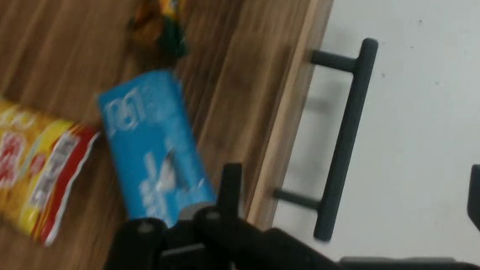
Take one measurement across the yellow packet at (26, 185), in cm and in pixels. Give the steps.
Physical size ≈ 7.9 cm
Opposite edges: (13, 226), (49, 116)
Apparent size = √((49 − 13)² + (226 − 116)²) = 116 px
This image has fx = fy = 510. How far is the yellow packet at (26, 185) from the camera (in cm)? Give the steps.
Distance = focal length × physical size / apparent size = 510 × 7.9 / 116 = 34.7 cm
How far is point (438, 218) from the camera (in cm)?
47.6
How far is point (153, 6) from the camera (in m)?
0.360
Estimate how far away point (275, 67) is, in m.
0.389
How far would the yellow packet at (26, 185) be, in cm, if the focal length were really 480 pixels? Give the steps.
Distance = focal length × physical size / apparent size = 480 × 7.9 / 116 = 32.7 cm
